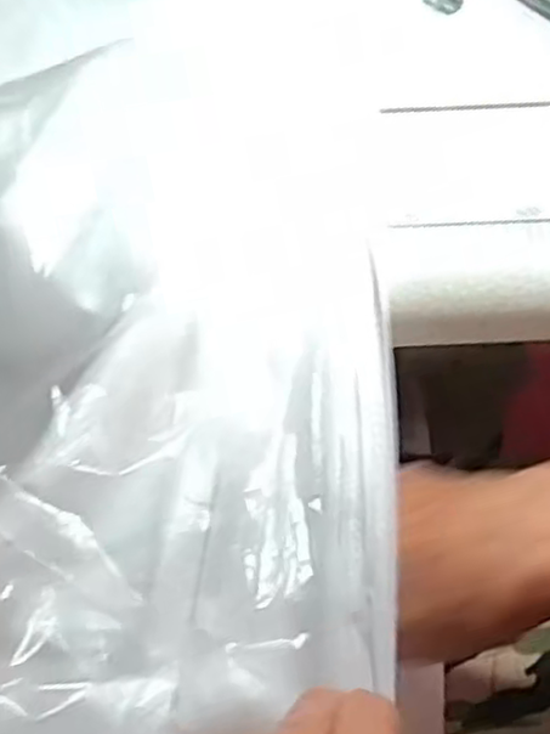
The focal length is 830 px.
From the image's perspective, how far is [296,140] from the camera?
36.8 centimetres

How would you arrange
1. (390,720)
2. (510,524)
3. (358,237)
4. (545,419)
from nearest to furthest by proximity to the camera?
(390,720) < (510,524) < (358,237) < (545,419)

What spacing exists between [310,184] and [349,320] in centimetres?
7.0

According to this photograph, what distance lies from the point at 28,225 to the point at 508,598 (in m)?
0.23

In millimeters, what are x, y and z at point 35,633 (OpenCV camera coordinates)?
(-75, 84, 269)

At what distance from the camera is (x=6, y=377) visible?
1.110 feet

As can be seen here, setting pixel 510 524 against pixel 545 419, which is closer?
pixel 510 524

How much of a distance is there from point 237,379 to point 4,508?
9.3cm

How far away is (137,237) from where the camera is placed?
1.150 ft

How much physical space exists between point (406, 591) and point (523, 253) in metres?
0.15

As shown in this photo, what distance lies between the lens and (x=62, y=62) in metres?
0.36

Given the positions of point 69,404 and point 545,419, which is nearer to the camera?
point 69,404

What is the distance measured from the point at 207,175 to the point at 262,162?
2.5 centimetres

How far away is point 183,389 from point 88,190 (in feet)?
0.32

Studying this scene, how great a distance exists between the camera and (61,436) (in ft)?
0.99

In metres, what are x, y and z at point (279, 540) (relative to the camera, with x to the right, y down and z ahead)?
(0.002, 0.061, 0.292)

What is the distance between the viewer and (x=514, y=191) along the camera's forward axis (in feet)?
1.18

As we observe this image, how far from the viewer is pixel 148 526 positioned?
1.007 ft

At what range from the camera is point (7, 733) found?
0.887ft

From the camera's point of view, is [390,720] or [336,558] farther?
[336,558]

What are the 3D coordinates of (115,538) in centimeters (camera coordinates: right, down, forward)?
(-5.6, 6.1, 30.2)

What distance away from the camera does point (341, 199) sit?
35.8cm

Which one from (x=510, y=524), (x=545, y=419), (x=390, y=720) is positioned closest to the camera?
(x=390, y=720)
